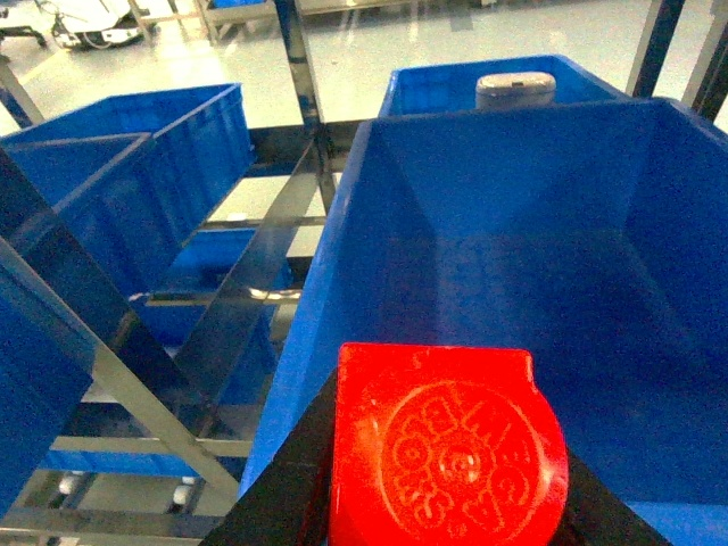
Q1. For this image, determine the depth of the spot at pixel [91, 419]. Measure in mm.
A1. Close to 458 millimetres.

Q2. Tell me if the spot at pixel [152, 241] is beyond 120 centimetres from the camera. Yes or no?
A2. No

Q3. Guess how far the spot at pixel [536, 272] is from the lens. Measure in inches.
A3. The camera is 22 inches from the spot at pixel [536, 272].

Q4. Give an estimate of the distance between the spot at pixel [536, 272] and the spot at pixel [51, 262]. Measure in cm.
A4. Roughly 48 centimetres in a straight line.

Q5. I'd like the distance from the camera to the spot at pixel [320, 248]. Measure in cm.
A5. I'd say 34 centimetres.

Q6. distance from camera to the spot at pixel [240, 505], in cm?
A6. 6 centimetres.

